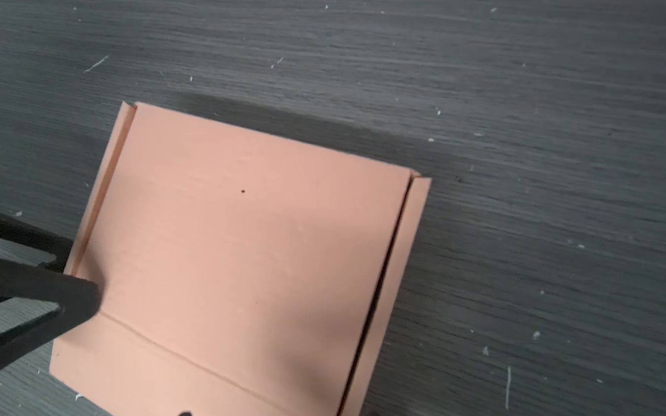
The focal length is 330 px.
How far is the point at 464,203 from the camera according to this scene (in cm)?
17.5

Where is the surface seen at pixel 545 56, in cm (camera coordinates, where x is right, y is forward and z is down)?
(10.0, 18.8, -6.8)

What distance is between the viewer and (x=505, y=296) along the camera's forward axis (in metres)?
0.16

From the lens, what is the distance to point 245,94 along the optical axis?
20.5 centimetres

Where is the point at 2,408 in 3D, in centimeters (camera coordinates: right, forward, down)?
(-21.5, 17.5, 12.2)

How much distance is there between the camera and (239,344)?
0.13 metres

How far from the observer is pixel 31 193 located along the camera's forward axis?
0.21m

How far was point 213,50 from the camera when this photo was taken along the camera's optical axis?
21.6 cm

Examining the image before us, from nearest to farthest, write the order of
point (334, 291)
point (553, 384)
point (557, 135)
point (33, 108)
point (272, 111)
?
1. point (334, 291)
2. point (553, 384)
3. point (557, 135)
4. point (272, 111)
5. point (33, 108)

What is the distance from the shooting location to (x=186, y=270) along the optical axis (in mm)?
139

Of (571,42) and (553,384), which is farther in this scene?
(571,42)

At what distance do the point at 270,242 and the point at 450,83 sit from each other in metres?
0.12

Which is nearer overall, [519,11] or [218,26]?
[519,11]

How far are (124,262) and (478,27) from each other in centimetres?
21.2

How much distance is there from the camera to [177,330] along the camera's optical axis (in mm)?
134

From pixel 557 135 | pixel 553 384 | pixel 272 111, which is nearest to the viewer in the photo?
pixel 553 384

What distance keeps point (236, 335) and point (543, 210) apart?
14.8 cm

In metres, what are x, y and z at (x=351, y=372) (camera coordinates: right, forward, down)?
(0.006, 0.124, 0.058)

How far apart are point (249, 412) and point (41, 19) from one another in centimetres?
32.2

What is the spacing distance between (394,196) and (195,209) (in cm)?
8.7

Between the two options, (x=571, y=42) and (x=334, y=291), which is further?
(x=571, y=42)

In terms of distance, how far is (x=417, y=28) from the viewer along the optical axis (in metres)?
0.20

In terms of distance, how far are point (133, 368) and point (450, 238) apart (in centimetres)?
16.0
